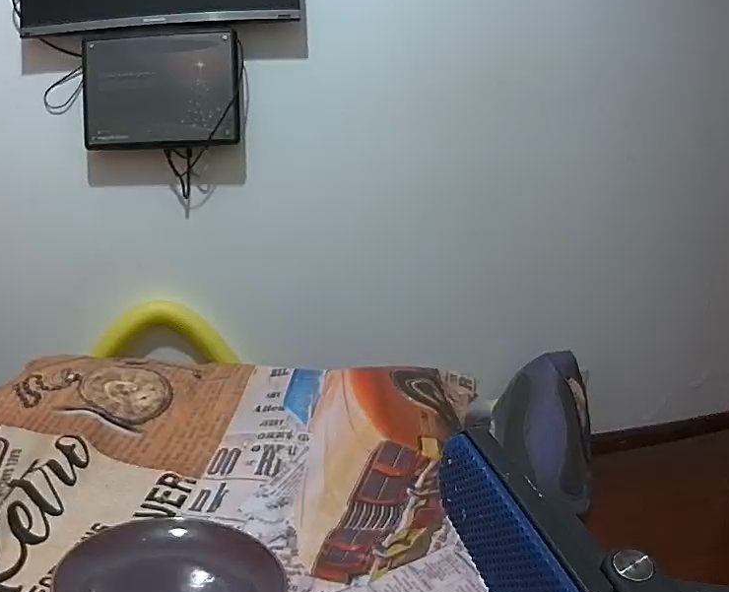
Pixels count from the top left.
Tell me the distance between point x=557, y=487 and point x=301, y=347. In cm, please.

about 79.9 cm

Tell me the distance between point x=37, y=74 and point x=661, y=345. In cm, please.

about 207.6 cm

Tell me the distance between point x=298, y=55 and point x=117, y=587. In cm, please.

about 135.1 cm

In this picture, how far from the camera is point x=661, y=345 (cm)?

about 189.4 cm

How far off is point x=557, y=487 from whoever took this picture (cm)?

about 151.3 cm

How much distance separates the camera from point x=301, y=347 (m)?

about 1.649 m

